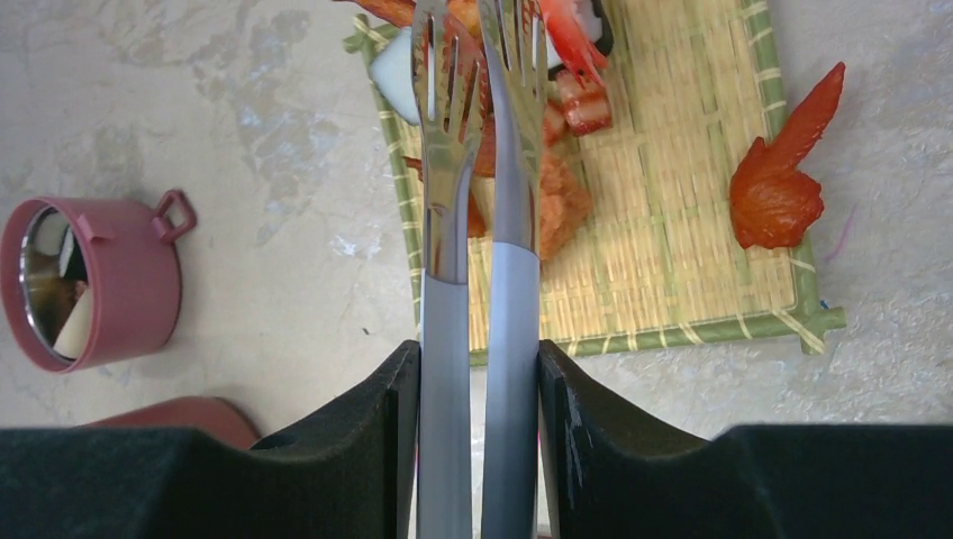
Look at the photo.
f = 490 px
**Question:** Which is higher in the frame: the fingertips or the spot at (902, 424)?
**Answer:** The fingertips

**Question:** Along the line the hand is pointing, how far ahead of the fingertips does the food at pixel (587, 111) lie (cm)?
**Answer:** Roughly 14.0 centimeters

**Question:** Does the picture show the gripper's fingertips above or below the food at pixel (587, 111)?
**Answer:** Below

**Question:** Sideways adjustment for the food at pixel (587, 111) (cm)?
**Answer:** 5.2 centimeters to the right

